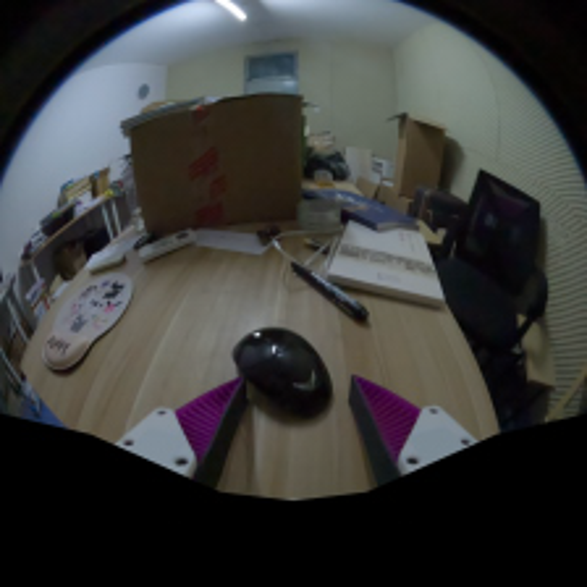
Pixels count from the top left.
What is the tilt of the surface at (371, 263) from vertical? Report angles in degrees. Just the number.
87

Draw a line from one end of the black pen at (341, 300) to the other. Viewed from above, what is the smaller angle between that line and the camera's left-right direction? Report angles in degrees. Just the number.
55

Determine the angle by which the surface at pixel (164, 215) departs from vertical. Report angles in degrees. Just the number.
2

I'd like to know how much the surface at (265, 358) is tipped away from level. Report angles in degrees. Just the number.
24

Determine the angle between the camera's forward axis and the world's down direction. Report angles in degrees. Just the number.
52

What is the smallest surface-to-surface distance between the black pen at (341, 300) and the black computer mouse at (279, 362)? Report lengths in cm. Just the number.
9

